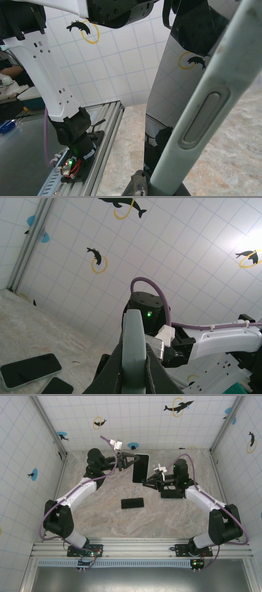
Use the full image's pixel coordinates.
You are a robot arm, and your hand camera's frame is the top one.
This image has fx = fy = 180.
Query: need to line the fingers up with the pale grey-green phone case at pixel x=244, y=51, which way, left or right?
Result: Right.
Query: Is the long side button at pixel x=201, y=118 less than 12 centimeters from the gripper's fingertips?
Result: Yes.
